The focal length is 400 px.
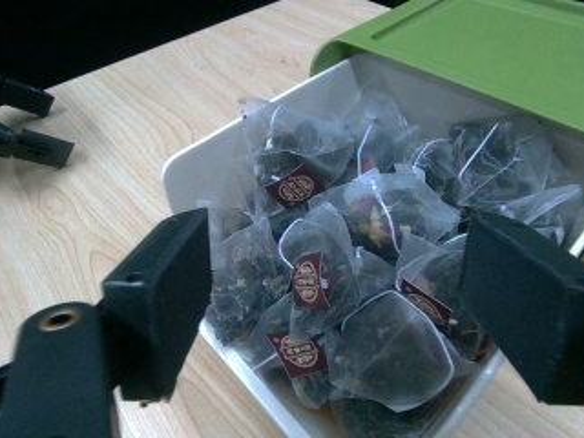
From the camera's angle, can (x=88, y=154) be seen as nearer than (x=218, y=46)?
Yes

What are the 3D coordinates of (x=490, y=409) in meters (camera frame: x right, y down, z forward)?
(0.100, 0.096, 0.198)

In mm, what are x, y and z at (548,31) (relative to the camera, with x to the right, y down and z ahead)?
(134, -97, 203)

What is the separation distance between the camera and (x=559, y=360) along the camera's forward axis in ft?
0.220

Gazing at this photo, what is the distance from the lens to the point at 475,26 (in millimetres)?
211

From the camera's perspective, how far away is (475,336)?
0.438 ft

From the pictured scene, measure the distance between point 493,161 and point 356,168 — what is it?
56 mm

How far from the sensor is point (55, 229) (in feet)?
0.962

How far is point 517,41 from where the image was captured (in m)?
0.196

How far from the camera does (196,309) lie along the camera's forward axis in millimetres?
90

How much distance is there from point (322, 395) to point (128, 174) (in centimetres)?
25.5

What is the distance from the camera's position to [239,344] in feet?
0.536

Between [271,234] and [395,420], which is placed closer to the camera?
[395,420]

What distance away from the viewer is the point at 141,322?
0.222ft

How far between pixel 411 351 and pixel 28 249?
271 mm

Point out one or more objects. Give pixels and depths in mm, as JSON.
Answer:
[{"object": "white rectangular box", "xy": [187, 168], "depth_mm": 170}]

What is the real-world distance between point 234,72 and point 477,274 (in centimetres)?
40.1

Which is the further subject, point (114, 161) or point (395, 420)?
point (114, 161)
